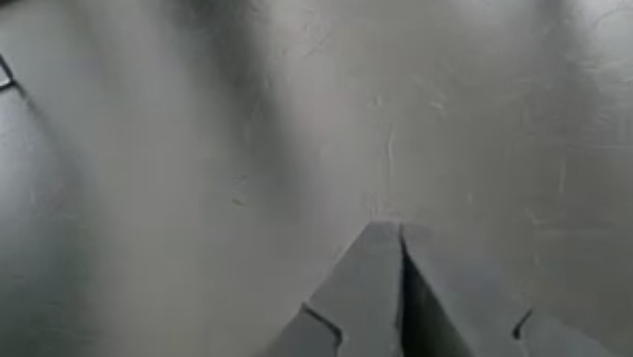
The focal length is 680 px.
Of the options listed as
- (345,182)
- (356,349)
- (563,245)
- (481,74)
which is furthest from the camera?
(481,74)

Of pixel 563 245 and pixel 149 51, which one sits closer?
pixel 563 245

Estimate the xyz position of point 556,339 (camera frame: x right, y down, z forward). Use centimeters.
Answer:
(2.4, 1.6, 6.7)

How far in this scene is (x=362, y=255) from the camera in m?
0.091

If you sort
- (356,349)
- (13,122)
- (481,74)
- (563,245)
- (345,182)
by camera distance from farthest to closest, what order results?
(13,122), (481,74), (345,182), (563,245), (356,349)

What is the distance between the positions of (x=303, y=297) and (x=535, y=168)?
105 mm

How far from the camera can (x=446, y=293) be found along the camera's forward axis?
3.14 inches

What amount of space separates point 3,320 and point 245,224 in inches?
4.41

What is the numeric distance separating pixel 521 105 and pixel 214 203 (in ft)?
0.484

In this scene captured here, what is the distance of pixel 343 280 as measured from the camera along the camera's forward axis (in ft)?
0.272

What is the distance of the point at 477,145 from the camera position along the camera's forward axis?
291 mm

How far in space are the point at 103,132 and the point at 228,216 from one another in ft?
0.447

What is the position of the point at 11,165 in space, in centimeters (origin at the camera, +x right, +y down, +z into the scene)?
(-18.0, -0.8, 40.3)

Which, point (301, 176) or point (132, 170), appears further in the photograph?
point (132, 170)

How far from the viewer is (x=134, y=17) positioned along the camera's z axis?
0.527 metres

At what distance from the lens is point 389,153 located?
0.999 feet

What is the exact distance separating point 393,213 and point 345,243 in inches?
0.90

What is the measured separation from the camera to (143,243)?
30.9 centimetres

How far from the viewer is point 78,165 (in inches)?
14.98

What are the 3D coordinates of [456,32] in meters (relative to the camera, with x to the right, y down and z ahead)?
(0.078, -0.081, 0.370)

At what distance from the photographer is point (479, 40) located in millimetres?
356

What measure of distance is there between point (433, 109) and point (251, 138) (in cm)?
9.4

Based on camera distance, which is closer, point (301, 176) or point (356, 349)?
point (356, 349)
